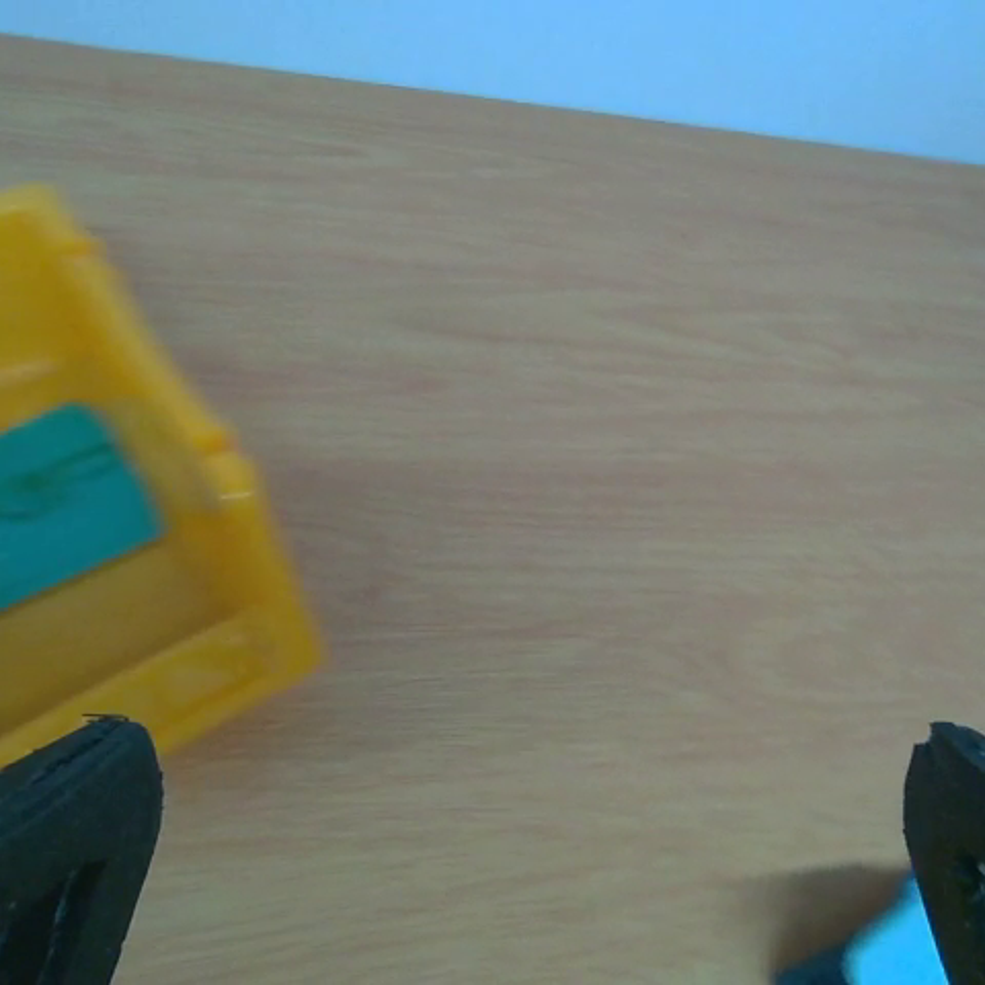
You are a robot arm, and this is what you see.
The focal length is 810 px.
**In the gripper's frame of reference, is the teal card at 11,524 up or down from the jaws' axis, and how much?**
Move 6.0 cm down.

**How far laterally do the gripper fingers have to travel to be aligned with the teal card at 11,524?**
Should be 18.2 cm to the left.

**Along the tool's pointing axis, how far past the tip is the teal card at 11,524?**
16.8 cm ahead.

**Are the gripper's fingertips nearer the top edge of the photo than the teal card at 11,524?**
No.

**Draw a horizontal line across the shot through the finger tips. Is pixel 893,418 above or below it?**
Pixel 893,418 appears above the finger tips in the shot.

